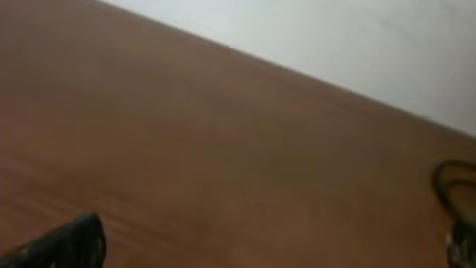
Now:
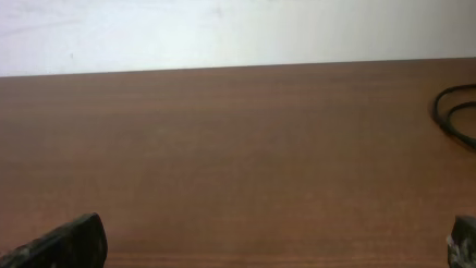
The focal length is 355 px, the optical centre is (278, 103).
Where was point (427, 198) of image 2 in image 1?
[409, 256]
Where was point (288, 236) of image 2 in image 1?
[274, 243]
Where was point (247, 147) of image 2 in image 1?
[256, 142]
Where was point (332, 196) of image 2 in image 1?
[324, 220]
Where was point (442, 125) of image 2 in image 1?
[440, 193]
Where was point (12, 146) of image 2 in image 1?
[31, 50]
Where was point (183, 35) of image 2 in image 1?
[227, 10]
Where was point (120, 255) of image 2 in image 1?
[111, 199]
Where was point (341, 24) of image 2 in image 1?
[376, 61]
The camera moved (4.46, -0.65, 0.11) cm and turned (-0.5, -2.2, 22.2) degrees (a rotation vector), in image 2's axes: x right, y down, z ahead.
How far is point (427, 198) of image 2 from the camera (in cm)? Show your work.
Same point in image 1: (409, 256)
Lens distortion: small
Corrected for the turn = (409, 256) rotated by (0.5, 2.2, -22.2) degrees = (473, 191)
Disparity in x = 473 - 427 = 46 px
Pixels from centre = 473 - 278 = 195 px
Depth = (focal length * move right - pixels from centre * move ahead) / disparity = (355 * 4.46 - 195 * 0.11) / 46 = (1583.3 - 21.45) / 46 = 1561.85 / 46 = 34.0 cm
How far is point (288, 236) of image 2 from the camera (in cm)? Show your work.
Same point in image 1: (274, 243)
Lens distortion: small
Corrected for the turn = (274, 243) rotated by (0.5, 2.2, -22.2) degrees = (340, 228)
Disparity in x = 340 - 288 = 52 px
Pixels from centre = 340 - 278 = 62 px
Depth = (focal length * move right - pixels from centre * move ahead) / disparity = (355 * 4.46 - 62 * 0.11) / 52 = (1583.3 - 6.82) / 52 = 1576.48 / 52 = 30.3 cm
